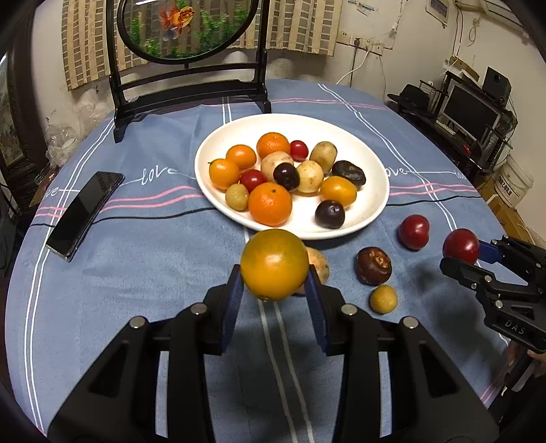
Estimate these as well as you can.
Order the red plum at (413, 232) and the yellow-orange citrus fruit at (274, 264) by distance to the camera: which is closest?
The yellow-orange citrus fruit

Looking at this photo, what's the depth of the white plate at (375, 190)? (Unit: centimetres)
24.7 centimetres

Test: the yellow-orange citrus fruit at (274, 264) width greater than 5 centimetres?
No

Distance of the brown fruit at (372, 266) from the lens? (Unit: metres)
0.176 metres

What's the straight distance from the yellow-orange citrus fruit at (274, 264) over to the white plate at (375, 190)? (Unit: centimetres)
20.7 centimetres

